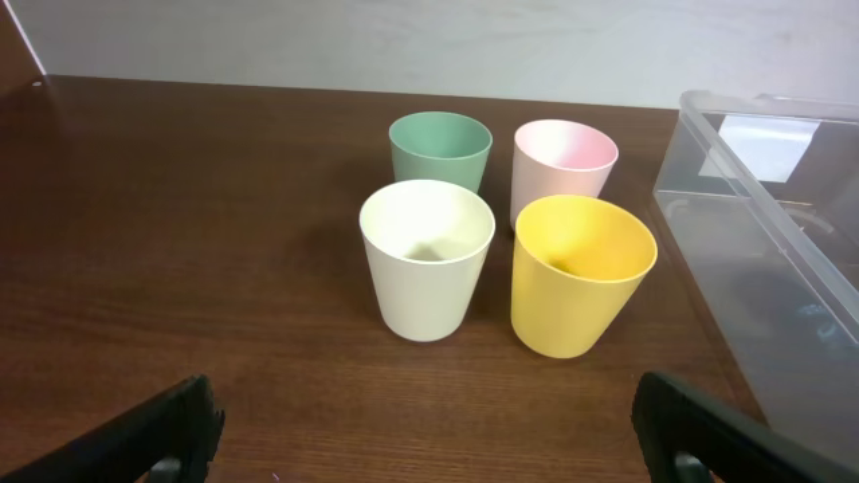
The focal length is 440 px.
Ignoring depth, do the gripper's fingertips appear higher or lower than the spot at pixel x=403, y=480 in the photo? higher
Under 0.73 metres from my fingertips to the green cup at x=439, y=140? yes
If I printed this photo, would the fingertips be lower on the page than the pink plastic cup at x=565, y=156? yes
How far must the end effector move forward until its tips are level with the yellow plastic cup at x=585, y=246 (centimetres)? 18.7 centimetres
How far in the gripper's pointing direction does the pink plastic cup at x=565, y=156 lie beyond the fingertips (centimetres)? 28.6 centimetres
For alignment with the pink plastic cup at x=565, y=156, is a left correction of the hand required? no
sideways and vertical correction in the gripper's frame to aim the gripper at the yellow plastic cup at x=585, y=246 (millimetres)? right by 102 millimetres, then down by 56 millimetres
